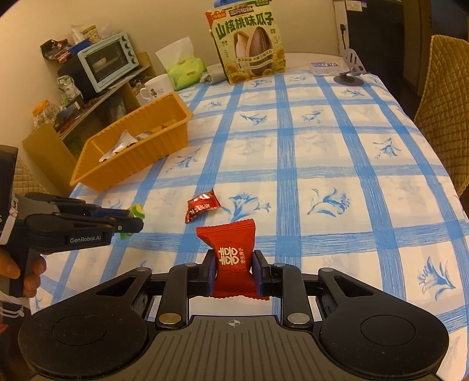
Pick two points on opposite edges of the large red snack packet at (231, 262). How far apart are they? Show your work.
Physical size ≈ 5.0 cm
Endpoints: (224, 224), (238, 295)
Apparent size = √((238 - 224)² + (295 - 224)²) = 72 px
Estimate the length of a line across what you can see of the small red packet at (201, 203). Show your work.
Physical size ≈ 4.4 cm
Endpoints: (187, 211), (216, 197)
Apparent size = √((216 - 187)² + (211 - 197)²) = 32 px
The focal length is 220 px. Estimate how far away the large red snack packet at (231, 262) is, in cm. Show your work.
Distance = focal length × physical size / apparent size = 220 × 5.0 / 72 = 15.3 cm
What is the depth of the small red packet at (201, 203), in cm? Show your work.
Distance = focal length × physical size / apparent size = 220 × 4.4 / 32 = 30.3 cm
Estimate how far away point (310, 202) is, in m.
0.265
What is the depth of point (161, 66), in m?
1.244
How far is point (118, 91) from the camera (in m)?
1.086
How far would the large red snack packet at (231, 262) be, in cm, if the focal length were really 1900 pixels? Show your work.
Distance = focal length × physical size / apparent size = 1900 × 5.0 / 72 = 131.9 cm
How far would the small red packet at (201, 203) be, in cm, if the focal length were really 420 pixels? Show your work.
Distance = focal length × physical size / apparent size = 420 × 4.4 / 32 = 57.8 cm
